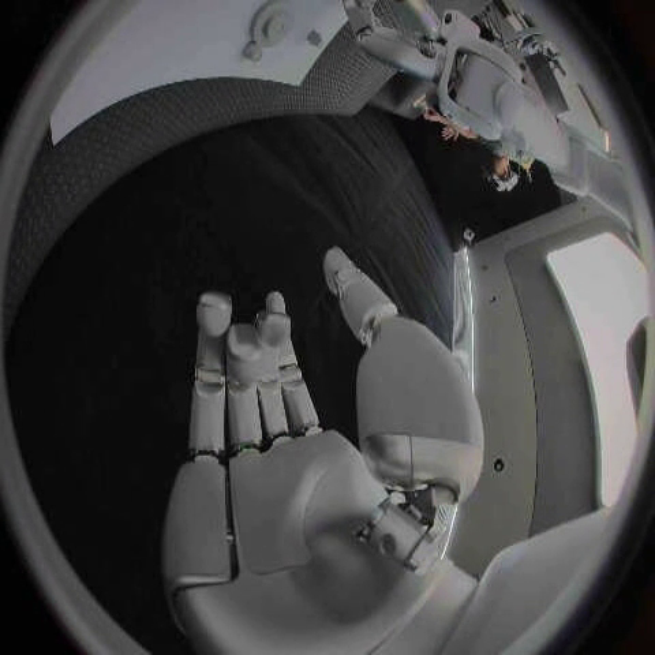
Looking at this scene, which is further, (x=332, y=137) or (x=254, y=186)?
(x=332, y=137)

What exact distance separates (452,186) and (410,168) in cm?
97.7

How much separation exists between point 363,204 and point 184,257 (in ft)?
2.900

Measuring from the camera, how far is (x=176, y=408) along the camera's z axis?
310 mm

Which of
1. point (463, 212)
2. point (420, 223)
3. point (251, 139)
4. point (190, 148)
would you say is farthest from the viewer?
point (463, 212)

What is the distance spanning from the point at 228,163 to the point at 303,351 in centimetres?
57.1

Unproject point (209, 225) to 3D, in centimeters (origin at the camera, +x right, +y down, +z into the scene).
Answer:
(-31.4, -22.5, 42.8)

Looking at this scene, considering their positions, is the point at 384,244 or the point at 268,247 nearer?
the point at 268,247

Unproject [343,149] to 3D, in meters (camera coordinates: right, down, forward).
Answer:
(0.129, -0.867, 0.923)

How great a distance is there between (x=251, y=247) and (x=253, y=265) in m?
0.047

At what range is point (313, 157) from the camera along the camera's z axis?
0.740 m

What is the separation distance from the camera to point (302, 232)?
620mm

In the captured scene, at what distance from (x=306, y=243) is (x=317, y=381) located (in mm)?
377

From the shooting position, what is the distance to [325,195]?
0.734 metres

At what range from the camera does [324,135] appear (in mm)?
838

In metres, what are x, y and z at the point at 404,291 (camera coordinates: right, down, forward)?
(0.481, -0.165, 1.004)

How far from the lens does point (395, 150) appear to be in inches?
65.05

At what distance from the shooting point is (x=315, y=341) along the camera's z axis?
1.873 feet

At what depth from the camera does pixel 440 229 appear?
2130 millimetres

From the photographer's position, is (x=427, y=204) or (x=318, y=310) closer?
(x=318, y=310)

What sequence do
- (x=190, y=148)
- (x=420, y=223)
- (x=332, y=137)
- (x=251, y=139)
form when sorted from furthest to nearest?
(x=420, y=223)
(x=332, y=137)
(x=251, y=139)
(x=190, y=148)

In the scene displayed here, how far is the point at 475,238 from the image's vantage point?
242.8cm

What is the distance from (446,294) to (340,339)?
5.497 ft
